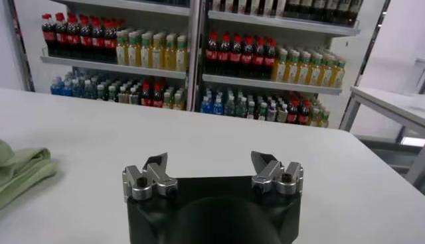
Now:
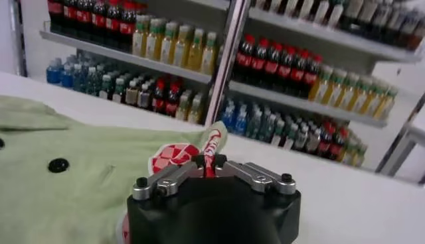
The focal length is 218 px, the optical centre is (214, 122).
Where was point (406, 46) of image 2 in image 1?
[345, 22]
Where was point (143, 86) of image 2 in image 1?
[132, 89]
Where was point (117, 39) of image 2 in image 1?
[104, 54]
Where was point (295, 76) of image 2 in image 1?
[256, 61]
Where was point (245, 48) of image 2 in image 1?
[210, 44]
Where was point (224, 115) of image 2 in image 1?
[203, 103]
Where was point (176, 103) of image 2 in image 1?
[161, 99]
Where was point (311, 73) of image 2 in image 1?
[269, 57]
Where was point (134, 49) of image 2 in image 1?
[119, 59]
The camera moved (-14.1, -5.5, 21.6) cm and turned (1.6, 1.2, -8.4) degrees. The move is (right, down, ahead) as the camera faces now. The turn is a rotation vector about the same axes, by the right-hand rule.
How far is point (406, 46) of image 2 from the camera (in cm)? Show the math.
Match in image 1: (345, 22)
Lens distortion: small
Corrected for the turn = (345, 22) rotated by (-1.6, -1.2, 8.4) degrees = (350, 50)
Disparity in x = 350 - 406 = -56 px
Pixels from centre = 350 - 214 = 136 px
Depth = (focal length × move right - pixels from centre × move ahead) / disparity = (218 × (-14.1) - 136 × 21.6) / (-56) = (-3073.8 - 2937.6) / (-56) = -6011.4 / (-56) = 107.3 cm
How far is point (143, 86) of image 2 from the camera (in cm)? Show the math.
Match in image 1: (132, 89)
Lens distortion: small
Corrected for the turn = (132, 89) rotated by (-1.6, -1.2, 8.4) degrees = (132, 83)
Disparity in x = 132 - 143 = -11 px
Pixels from centre = 132 - 214 = -82 px
Depth = (focal length × move right - pixels from centre × move ahead) / disparity = (218 × (-14.1) - (-82) × 21.6) / (-11) = (-3073.8 - (-1771.2)) / (-11) = -1302.6 / (-11) = 118.4 cm
